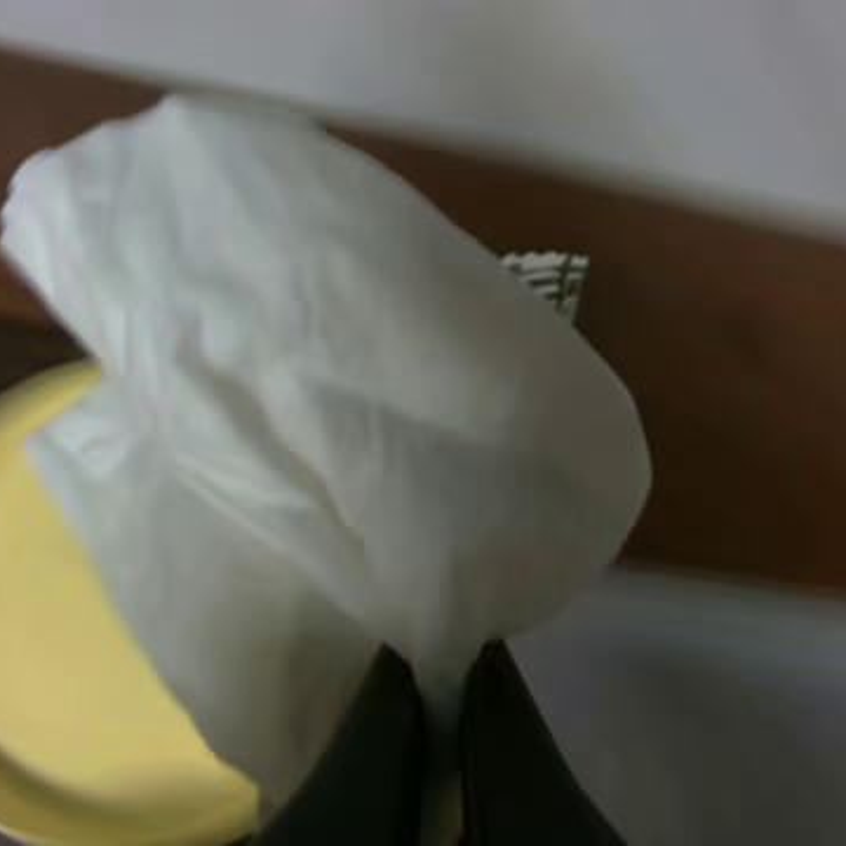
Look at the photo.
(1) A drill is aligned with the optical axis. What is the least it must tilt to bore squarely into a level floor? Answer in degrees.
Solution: 22°
